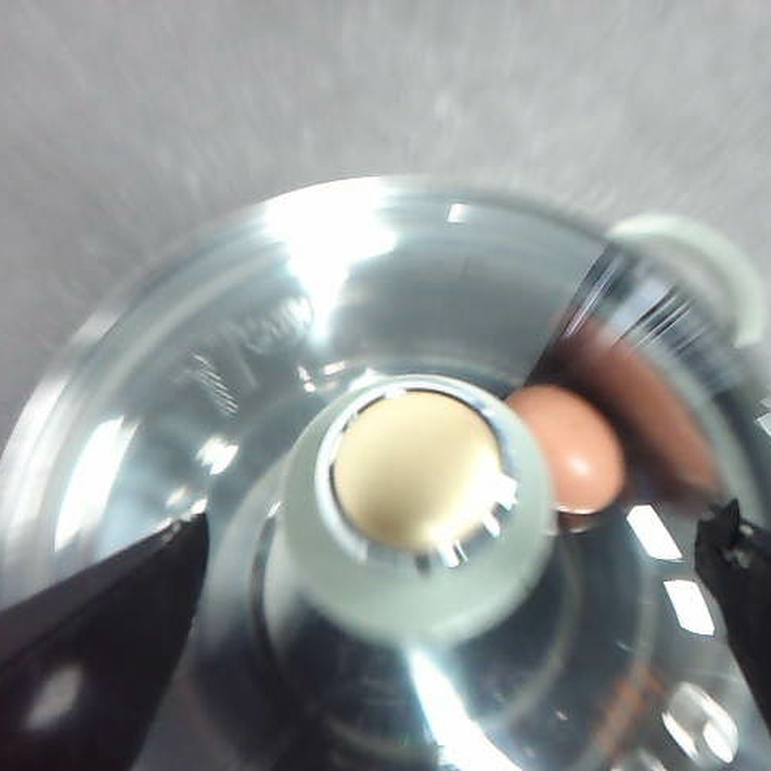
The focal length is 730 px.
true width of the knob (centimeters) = 4.0
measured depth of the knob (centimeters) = 17.4
